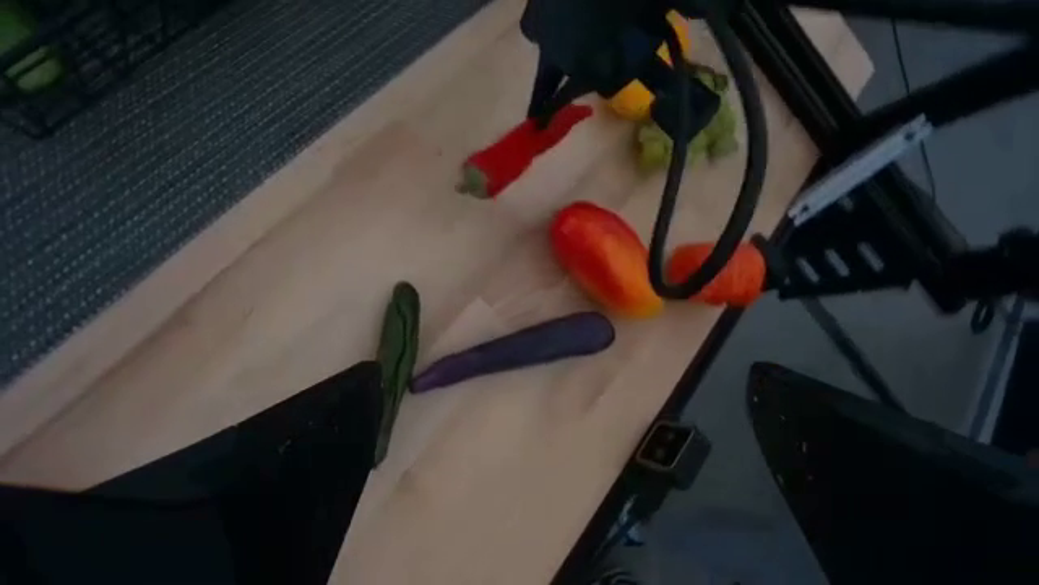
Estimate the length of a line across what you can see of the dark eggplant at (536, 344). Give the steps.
Physical span ≈ 15.1 cm
Edge pixels: (426, 369), (613, 327)
Span in the image = √((613 − 426)² + (369 − 327)²) = 192 px
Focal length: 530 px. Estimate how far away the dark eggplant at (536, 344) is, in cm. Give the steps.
Distance = focal length × physical span ÷ span in the image = 530 × 15.1 ÷ 192 = 41.7 cm
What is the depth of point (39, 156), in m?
0.313
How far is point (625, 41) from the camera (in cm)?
27.4
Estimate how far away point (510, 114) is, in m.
0.454
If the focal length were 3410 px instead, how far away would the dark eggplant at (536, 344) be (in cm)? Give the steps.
Distance = focal length × physical span ÷ span in the image = 3410 × 15.1 ÷ 192 = 268.2 cm
